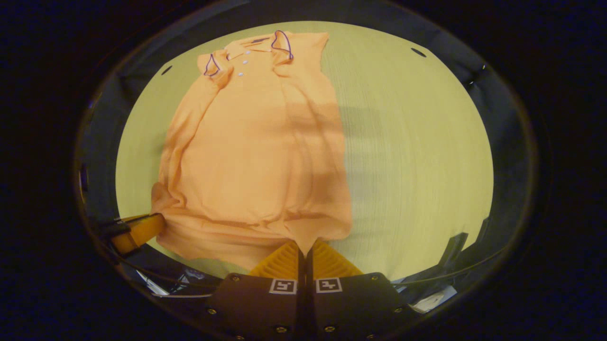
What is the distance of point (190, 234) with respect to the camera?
156 millimetres

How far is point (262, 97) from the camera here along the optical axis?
182mm

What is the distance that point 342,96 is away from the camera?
180 mm

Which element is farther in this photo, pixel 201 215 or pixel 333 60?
pixel 333 60

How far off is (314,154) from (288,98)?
96 millimetres

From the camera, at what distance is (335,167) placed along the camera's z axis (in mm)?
163

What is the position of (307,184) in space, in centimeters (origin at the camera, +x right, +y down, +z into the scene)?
(0.3, 1.2, 16.1)

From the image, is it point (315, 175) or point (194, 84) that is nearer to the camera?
point (315, 175)

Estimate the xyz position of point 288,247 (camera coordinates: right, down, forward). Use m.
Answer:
(-0.015, 0.075, 0.123)

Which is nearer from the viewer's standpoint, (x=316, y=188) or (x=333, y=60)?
(x=316, y=188)

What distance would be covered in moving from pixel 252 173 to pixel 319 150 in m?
0.08

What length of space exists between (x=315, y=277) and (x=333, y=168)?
0.12 m

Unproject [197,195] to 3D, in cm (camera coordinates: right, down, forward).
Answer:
(-14.0, 3.2, 16.4)

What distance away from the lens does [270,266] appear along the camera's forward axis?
8.9 centimetres

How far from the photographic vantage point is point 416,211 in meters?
0.16

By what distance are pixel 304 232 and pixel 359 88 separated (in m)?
0.23

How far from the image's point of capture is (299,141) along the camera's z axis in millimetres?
170

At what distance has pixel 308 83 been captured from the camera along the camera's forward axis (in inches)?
7.03

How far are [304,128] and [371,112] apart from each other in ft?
0.31

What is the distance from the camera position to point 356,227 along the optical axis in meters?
0.16
